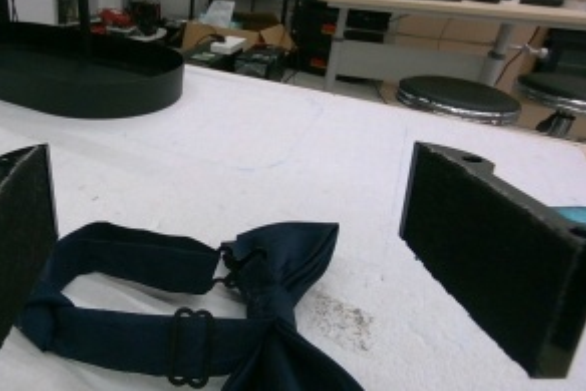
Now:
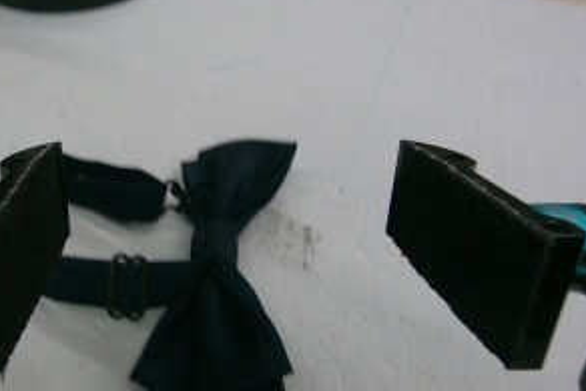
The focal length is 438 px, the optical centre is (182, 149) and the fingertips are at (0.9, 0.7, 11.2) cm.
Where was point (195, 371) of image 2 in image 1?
out of view
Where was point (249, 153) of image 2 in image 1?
[294, 231]
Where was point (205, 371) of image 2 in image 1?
out of view
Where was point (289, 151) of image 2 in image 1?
[334, 230]
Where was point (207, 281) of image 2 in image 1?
[273, 343]
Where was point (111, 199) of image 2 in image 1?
[159, 266]
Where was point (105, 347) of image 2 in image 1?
out of view
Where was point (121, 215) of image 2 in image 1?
[169, 287]
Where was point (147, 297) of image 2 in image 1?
[210, 360]
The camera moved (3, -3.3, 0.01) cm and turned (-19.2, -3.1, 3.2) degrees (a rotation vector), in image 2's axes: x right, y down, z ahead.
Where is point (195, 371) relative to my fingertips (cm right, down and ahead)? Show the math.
In image 1: out of view, so can't triangulate
Depth by eye: about 13.9 cm
Right of the camera = (x - centre x) * depth / focal length = (195 - 182) * 13.9 / 438 = 0.4 cm
Down from the camera = (y - centre y) * depth / focal length = (371 - 149) * 13.9 / 438 = 7.0 cm
Offset = (right, down, depth) - fingertips = (0.4, 7.0, 13.9) - (0.9, 0.7, 11.2) = (-0.5, 6.3, 2.7) cm
Is that point where the fingertips would close? no
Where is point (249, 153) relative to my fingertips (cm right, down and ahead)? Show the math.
In image 1: (294, 231)
Lens distortion: small
Without the rotation = (294, 231) rotated by (19.2, 3.1, -3.2) degrees = (320, 76)
Parallax in y = 76 - 153 = -77 px
Pixels from centre = 76 - 149 = -73 px
Depth = (focal length * move down - pixels from centre * move ahead) / parallax = (438 * (-3.3) - (-73) * 0.01) / (-77) = (-1445.4 - (-0.73)) / (-77) = -1444.67 / (-77) = 18.8 cm
Right of the camera = (x - centre x) * depth / focal length = (249 - 182) * 18.8 / 438 = 2.9 cm
Down from the camera = (y - centre y) * depth / focal length = (153 - 149) * 18.8 / 438 = 0.2 cm
Offset = (right, down, depth) - fingertips = (2.9, 0.2, 18.8) - (0.9, 0.7, 11.2) = (2.0, -0.5, 7.6) cm
Is that point where the fingertips would close? no
